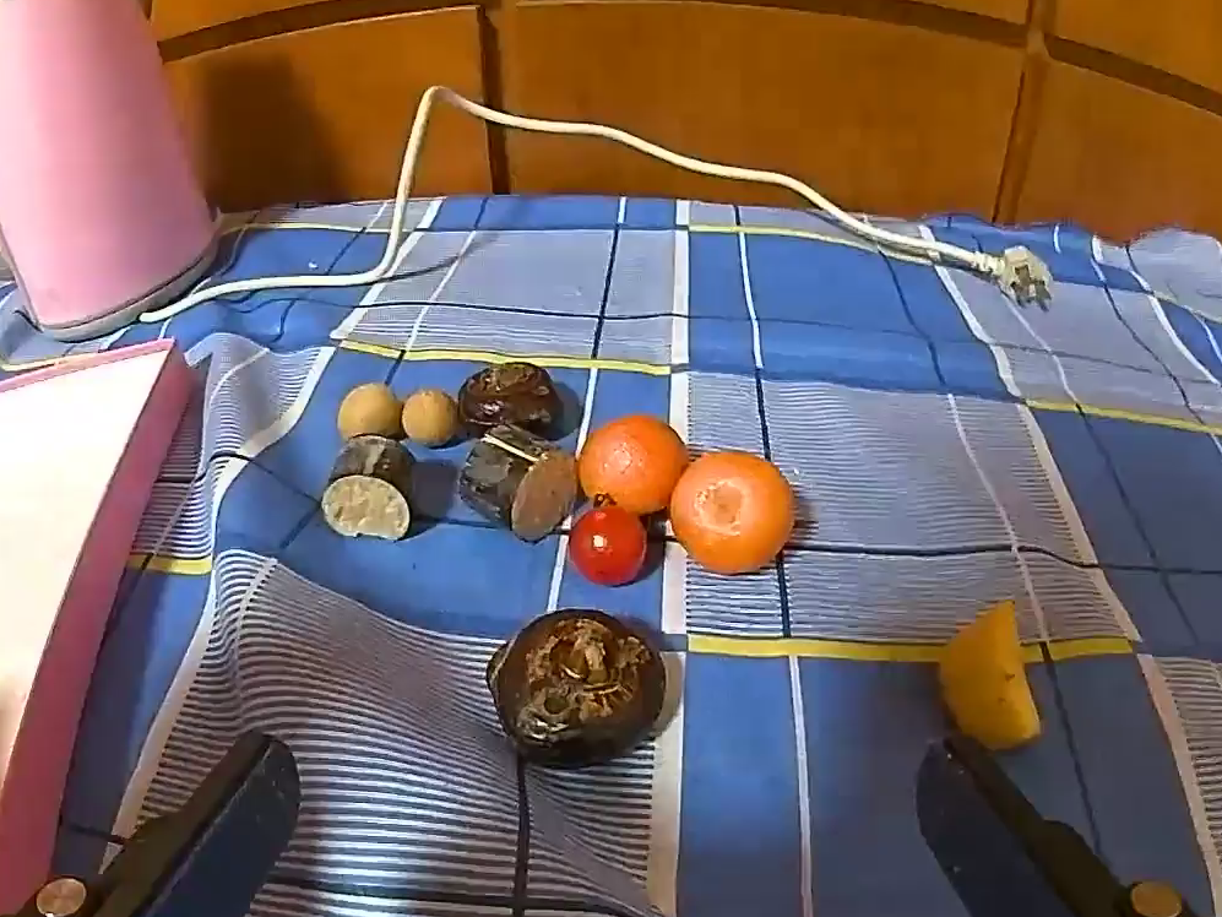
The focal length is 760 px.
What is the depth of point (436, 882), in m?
0.149
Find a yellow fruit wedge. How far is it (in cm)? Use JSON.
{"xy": [979, 667], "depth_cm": 20.4}
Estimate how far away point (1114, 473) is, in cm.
29.9
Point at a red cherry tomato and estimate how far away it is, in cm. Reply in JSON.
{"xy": [606, 540], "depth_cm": 24.7}
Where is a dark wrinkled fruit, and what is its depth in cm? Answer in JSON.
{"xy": [577, 689], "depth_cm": 19.8}
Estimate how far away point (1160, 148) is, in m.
0.430
